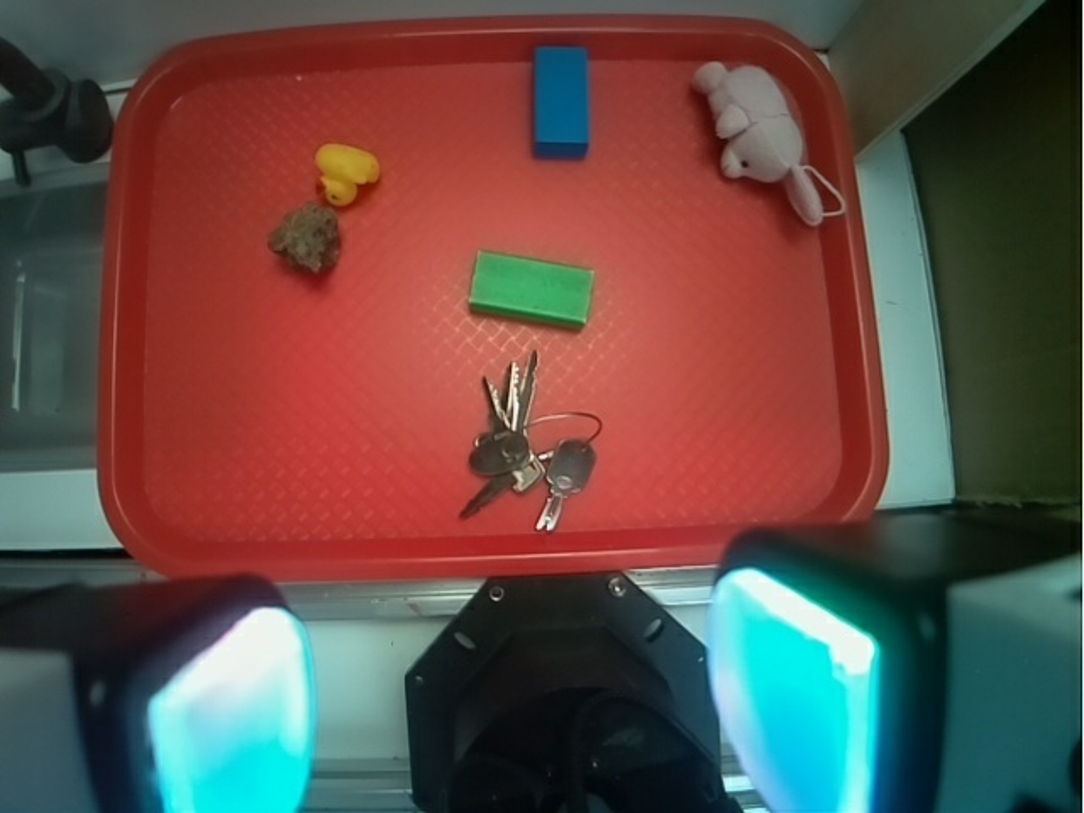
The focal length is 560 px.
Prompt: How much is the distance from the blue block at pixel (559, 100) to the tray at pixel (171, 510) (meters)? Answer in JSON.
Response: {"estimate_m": 0.301}

